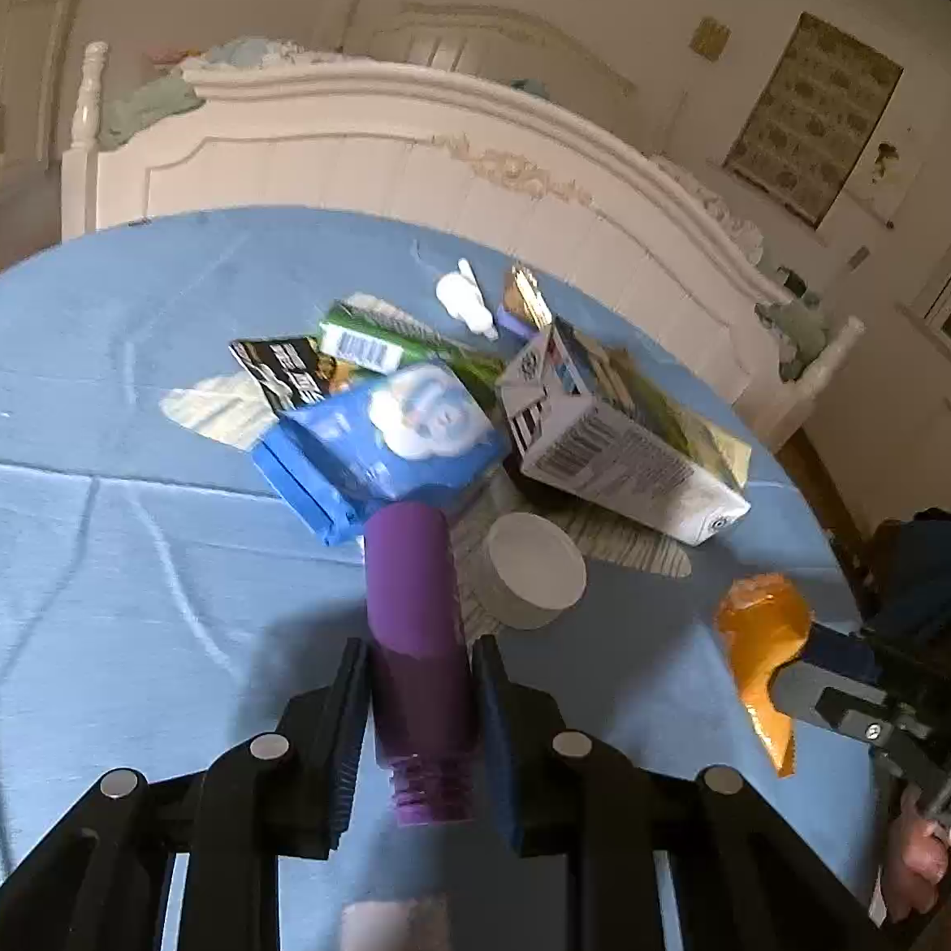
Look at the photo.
In reality, the purple bottle is 2.2 cm wide.
The 3D distance between the blue pouch seen at 403,436 and the purple bottle seen at 425,711 comes to 8.8 cm.
The picture puts the white bed footboard seen at 471,157 at a depth of 74.2 cm.
Of the two, the blue pouch and the purple bottle, the farther is the blue pouch.
